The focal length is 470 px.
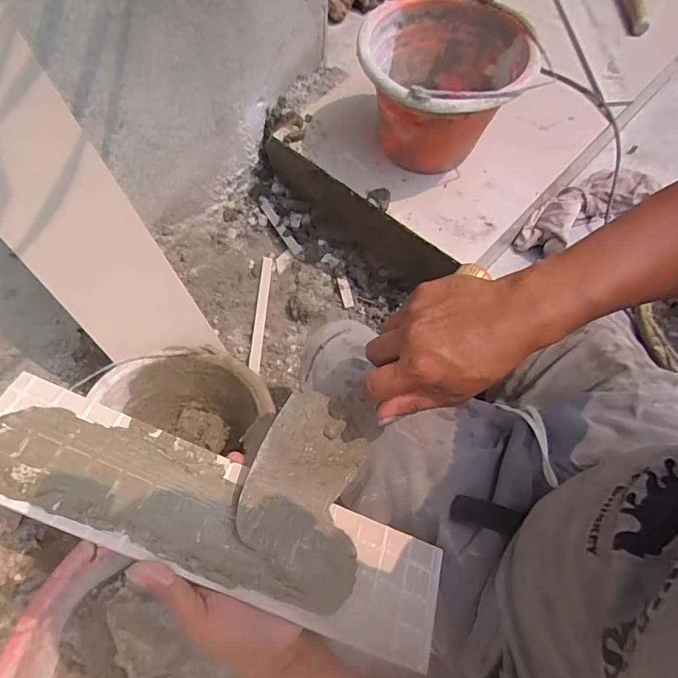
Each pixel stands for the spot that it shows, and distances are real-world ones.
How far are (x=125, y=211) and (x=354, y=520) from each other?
1.543 ft

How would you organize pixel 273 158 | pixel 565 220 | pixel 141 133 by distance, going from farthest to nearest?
pixel 273 158 > pixel 565 220 > pixel 141 133

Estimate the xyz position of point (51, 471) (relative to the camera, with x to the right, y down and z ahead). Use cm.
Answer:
(-21.2, 9.8, 32.4)

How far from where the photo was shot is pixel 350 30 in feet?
3.165

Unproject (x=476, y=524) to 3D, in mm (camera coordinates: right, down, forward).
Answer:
(122, 167, 412)

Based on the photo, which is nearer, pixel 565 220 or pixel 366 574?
pixel 366 574

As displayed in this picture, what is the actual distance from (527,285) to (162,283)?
1.628ft

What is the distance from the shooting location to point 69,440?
1.118ft

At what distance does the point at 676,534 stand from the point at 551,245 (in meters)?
0.651

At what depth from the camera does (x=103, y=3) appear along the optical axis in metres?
0.580

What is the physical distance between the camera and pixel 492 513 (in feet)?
1.361

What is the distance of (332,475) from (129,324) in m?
0.411

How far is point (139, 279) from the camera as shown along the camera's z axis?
25.15 inches

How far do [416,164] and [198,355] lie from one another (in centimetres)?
47.5

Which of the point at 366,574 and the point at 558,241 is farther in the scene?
the point at 558,241

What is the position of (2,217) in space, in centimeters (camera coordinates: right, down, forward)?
(-37.6, -13.2, 51.9)

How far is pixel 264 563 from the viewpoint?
34.1cm

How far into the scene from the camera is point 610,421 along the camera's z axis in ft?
1.631

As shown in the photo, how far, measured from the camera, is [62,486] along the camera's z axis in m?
0.321

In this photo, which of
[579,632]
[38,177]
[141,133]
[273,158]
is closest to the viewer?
[579,632]

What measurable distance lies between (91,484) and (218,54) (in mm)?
664

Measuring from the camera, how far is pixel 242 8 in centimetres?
72.4

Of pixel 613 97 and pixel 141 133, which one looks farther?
pixel 613 97
